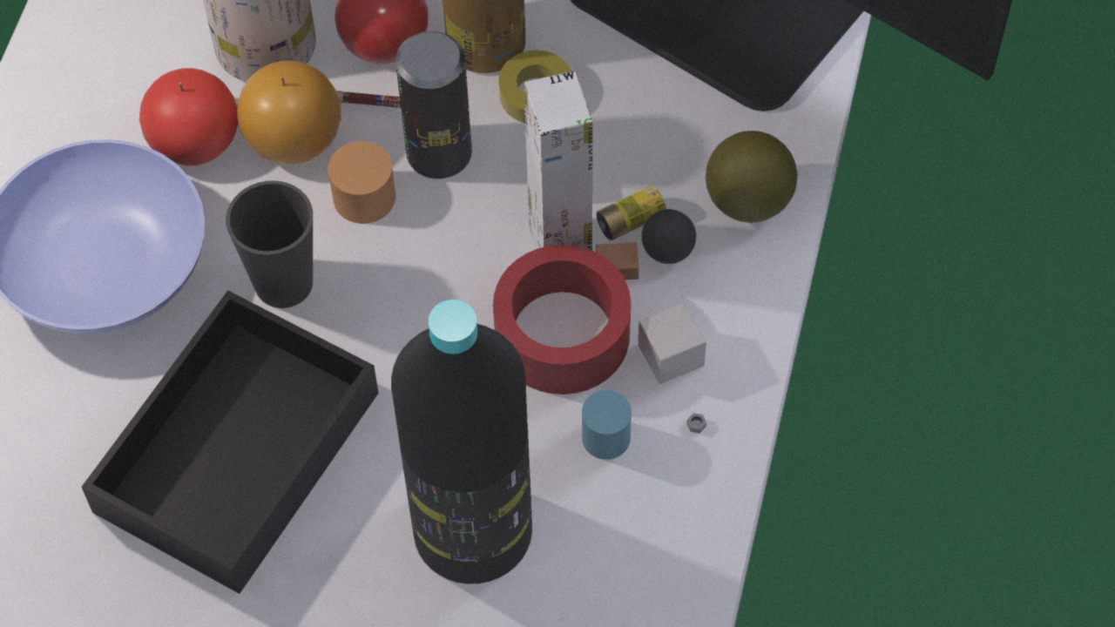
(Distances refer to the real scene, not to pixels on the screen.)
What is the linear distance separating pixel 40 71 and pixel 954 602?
1.249m

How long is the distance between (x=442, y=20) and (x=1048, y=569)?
1.108 meters

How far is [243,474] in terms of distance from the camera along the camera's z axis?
1754 millimetres

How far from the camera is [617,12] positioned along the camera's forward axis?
1955mm

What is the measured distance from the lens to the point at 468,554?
166.5 centimetres

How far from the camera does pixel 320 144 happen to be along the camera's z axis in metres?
1.858

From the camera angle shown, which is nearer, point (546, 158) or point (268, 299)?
point (546, 158)

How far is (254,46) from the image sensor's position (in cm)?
188.3

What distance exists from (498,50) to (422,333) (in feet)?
1.491

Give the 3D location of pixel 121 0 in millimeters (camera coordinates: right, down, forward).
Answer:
(-367, -264, 1979)

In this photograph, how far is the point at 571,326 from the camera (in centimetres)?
181.8

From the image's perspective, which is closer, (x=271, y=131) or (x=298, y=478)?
(x=298, y=478)

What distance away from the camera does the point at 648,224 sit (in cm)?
182.2

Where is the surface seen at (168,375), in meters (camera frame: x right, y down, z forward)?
(-0.289, 0.046, 1.749)

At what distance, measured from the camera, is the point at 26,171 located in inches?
72.50

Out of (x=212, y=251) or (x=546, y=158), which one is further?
(x=212, y=251)

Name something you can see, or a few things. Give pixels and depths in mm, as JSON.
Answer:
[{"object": "can", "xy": [434, 104], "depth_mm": 1791}, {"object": "block", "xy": [622, 258], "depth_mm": 1828}]

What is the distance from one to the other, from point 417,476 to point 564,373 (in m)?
0.212
